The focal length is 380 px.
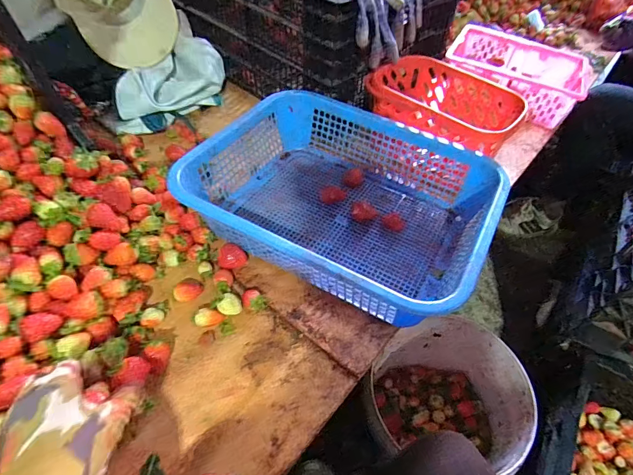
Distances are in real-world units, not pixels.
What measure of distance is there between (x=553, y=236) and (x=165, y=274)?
102.2 cm

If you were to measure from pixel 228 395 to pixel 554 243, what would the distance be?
1.007m

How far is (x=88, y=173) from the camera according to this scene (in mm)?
507

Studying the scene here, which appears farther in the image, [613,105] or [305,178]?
[613,105]

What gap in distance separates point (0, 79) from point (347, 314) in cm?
52.2

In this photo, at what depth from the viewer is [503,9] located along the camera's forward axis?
102.9 cm

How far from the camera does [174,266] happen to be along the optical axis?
51.3 cm

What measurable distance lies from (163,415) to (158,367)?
49 millimetres

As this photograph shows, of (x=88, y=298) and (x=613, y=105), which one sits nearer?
(x=88, y=298)

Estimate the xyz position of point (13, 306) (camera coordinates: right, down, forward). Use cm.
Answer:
(-31.5, 7.2, 42.2)

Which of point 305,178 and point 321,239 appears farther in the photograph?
point 305,178

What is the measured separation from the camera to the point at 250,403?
1.331 ft

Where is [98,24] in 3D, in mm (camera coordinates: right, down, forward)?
(-433, -426, 794)

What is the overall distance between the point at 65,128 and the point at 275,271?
334 millimetres

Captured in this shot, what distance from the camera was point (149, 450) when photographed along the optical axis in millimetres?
380

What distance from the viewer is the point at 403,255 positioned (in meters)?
0.522

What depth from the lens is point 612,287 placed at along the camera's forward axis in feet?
1.843

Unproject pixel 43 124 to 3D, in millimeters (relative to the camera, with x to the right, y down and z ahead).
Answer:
(-346, -145, 512)

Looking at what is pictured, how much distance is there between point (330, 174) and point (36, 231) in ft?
1.294

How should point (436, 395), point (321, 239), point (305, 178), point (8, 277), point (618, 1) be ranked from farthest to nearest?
point (618, 1)
point (436, 395)
point (305, 178)
point (321, 239)
point (8, 277)

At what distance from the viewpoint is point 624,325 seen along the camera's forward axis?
57.2 cm

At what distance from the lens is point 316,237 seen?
54.6cm

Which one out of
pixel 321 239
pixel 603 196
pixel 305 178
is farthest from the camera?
pixel 603 196
